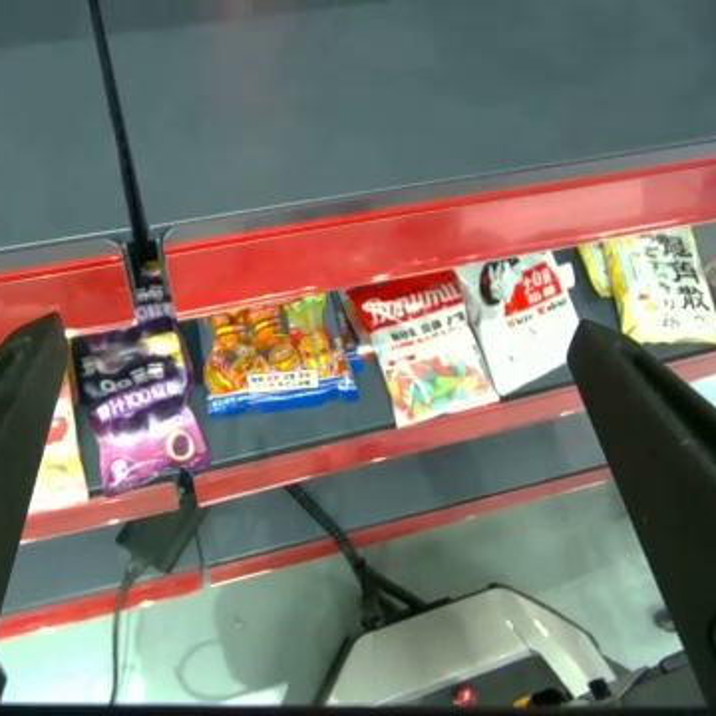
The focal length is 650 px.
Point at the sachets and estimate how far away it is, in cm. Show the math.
Location: (436, 368)
Opposite edges: (378, 360), (469, 331)
Span in pixels = sqrt((469 - 378)**2 + (360 - 331)**2) = 96 px
Actual span ~ 11.0 cm
Depth = focal length * actual span / span in pixels = 650 * 11.0 / 96 = 74.5 cm
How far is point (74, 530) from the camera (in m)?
0.685
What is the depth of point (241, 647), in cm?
105.8
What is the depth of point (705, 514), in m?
0.088
